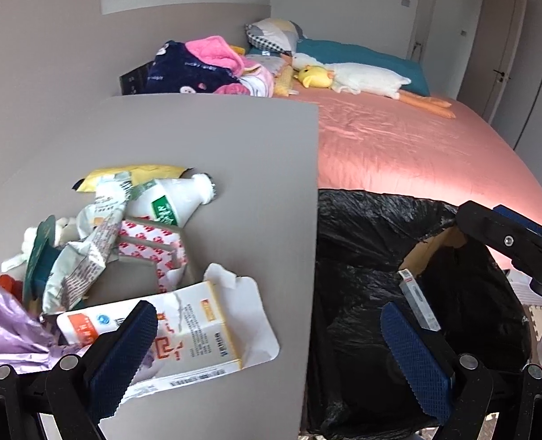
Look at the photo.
1. The spot at pixel (50, 327) or the spot at pixel (493, 328), farther from camera? Reply in plain English.
The spot at pixel (493, 328) is further away.
2. How far is the spot at pixel (42, 228) located from the spot at pixel (50, 327)? Measure in cm. Reply in plain English.
I get 7.2 cm.
3. Need depth of the spot at pixel (331, 12) from the camera. Measure in cm. Reply in plain English.
Its depth is about 221.8 cm.
4. Compare the spot at pixel (329, 415) with the spot at pixel (447, 88): which one is closer to the camera? Reply in plain English.
The spot at pixel (329, 415) is in front.
5. Which object lies further away from the lens, the spot at pixel (415, 366) or the spot at pixel (42, 228)? Reply in plain English.
The spot at pixel (42, 228) is more distant.
6. Distance of the spot at pixel (329, 415) relative to the spot at pixel (447, 88)? Measure in cm. Reply in plain English.
approx 461.8 cm
